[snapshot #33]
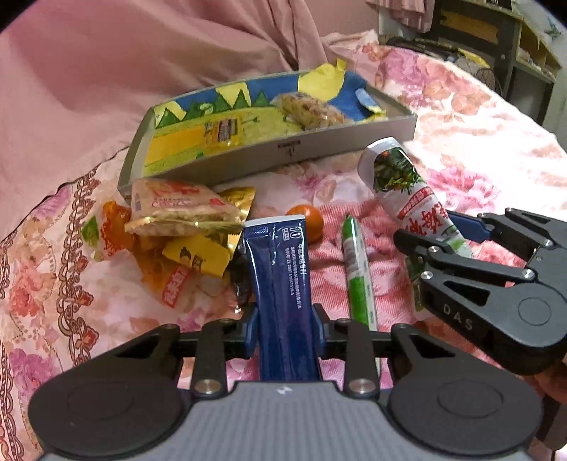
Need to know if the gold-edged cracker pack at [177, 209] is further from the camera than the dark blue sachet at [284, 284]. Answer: yes
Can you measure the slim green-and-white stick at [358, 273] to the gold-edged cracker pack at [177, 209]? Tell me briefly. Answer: Around 5.5 inches.
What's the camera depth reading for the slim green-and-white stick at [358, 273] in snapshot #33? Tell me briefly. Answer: About 7.4 inches.
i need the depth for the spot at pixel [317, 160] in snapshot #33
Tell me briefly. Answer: Roughly 10.8 inches.
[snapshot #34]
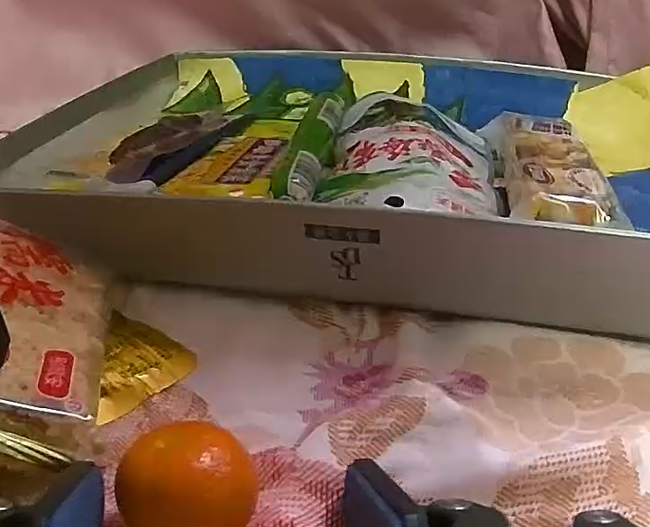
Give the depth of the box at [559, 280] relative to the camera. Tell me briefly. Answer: Somewhere near 7.7 inches.
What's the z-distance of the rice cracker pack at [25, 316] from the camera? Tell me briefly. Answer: Roughly 6.8 inches from the viewpoint.
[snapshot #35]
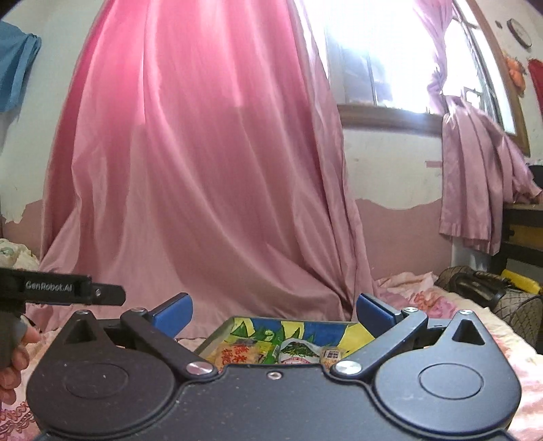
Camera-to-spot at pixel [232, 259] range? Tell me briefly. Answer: 21.0 inches or so.
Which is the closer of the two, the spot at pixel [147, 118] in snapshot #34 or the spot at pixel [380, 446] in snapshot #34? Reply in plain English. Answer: The spot at pixel [380, 446] in snapshot #34, by the look of it.
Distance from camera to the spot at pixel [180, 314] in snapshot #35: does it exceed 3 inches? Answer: yes
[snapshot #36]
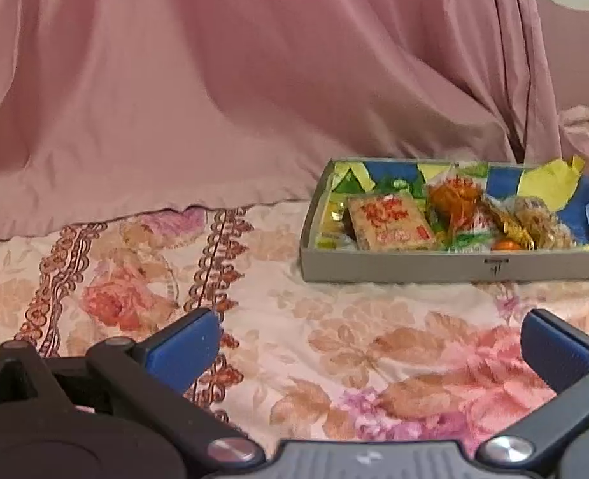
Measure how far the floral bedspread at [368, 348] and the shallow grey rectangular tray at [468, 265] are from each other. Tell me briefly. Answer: Roughly 5.1 inches in a straight line.
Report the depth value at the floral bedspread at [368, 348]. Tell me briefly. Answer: About 14.4 inches from the camera.
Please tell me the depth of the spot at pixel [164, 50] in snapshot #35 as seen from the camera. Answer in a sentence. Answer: The spot at pixel [164, 50] in snapshot #35 sits about 19.2 inches away.
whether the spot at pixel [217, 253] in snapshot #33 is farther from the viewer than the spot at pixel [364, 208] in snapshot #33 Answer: no
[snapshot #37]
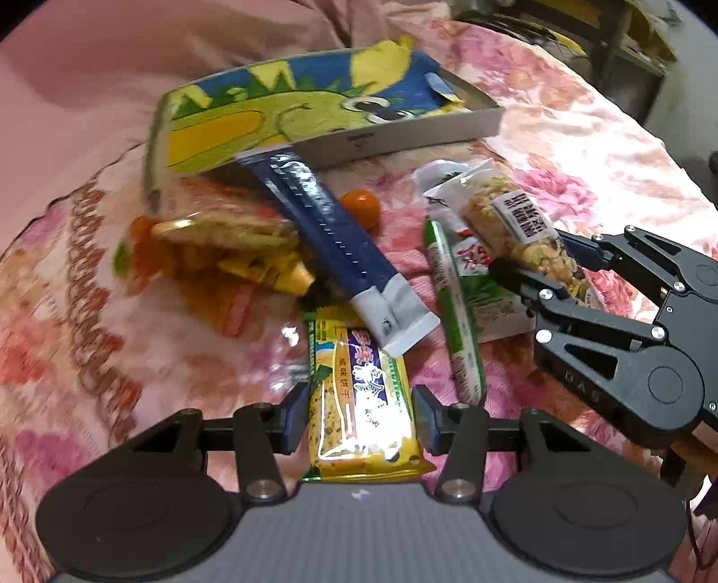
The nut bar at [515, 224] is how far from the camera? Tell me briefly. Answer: Estimated at 6.6 inches.
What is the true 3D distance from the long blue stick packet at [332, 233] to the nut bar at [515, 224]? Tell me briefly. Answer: ~4.3 inches
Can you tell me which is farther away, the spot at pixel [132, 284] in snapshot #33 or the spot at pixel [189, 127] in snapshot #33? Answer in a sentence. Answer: The spot at pixel [189, 127] in snapshot #33, it's more distant.
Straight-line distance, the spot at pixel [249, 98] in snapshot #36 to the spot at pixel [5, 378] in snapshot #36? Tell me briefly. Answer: About 24.2 inches, straight-line.
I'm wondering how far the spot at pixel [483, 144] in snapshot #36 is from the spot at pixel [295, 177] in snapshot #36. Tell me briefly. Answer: Best guess: 10.9 inches.
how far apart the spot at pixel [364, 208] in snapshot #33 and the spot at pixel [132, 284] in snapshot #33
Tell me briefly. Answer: Around 8.7 inches, point to point.
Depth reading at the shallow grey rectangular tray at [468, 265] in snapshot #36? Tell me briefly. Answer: About 16.3 inches.
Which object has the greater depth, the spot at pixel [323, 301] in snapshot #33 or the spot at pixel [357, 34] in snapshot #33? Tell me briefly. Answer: the spot at pixel [357, 34] in snapshot #33
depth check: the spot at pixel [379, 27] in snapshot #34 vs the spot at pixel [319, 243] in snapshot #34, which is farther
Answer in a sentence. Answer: I think the spot at pixel [379, 27] in snapshot #34.
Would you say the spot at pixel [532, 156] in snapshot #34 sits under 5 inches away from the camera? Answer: no
